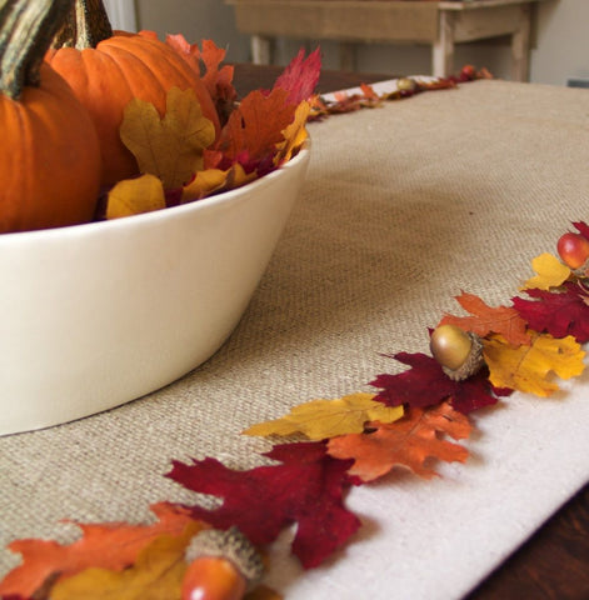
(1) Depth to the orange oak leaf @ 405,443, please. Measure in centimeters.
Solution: The camera is 51.9cm from the orange oak leaf @ 405,443.
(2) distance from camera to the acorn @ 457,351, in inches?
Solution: The depth is 22.0in.
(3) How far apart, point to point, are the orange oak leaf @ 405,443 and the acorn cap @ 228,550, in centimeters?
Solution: About 11.3cm.
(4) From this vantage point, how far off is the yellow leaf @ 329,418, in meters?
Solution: Approximately 0.536m.
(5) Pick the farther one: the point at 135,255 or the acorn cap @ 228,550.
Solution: The point at 135,255 is the more distant one.
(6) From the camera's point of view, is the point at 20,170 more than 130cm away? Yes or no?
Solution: no
